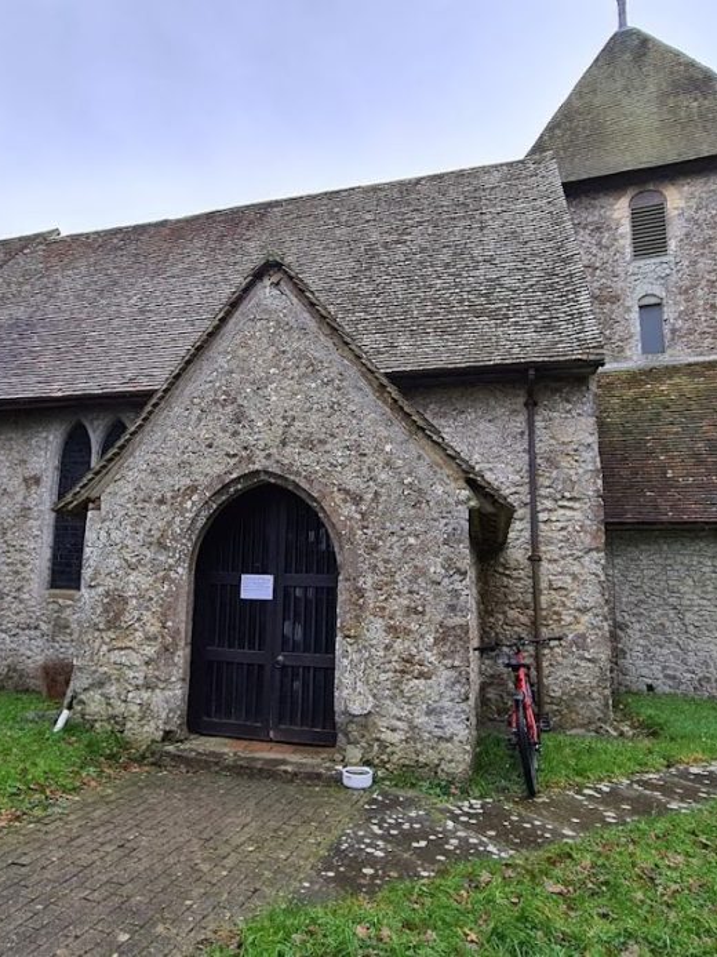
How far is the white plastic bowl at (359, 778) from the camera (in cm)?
596.1
